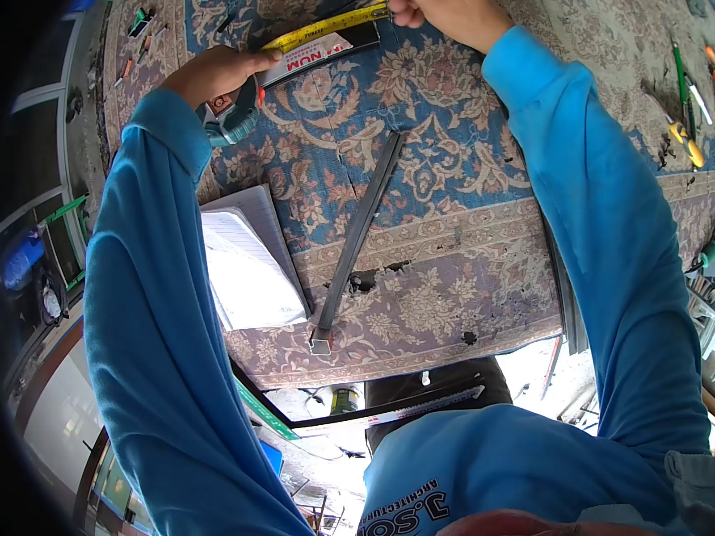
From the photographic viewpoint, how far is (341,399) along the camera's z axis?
147.8 centimetres

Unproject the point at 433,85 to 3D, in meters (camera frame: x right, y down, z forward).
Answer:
(0.073, -0.198, 0.243)

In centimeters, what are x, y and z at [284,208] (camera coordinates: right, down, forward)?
(-9.1, -7.1, 32.5)

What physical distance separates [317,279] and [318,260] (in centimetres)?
2.7

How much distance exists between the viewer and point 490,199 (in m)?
0.292

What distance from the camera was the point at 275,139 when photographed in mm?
288

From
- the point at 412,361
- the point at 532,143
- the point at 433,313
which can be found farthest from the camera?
the point at 412,361

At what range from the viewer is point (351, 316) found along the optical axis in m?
0.385

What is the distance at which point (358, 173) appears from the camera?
0.297 metres

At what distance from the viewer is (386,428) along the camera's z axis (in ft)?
1.679

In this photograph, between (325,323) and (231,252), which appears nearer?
(231,252)

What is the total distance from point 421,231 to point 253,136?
237mm

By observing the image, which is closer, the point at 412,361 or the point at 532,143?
the point at 532,143

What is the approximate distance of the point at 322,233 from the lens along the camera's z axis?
0.335m

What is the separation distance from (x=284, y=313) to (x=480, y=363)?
0.398 meters

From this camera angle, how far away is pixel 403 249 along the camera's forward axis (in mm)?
334

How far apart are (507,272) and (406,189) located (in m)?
0.176

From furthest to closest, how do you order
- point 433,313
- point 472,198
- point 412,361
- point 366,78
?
point 412,361 → point 433,313 → point 472,198 → point 366,78

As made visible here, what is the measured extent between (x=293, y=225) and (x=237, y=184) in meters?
0.092

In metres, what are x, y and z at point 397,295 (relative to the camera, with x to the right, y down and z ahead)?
(0.053, 0.037, 0.364)

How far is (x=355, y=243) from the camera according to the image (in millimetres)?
330

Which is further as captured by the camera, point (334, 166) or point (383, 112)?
point (334, 166)

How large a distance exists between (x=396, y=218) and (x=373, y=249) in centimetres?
4.9
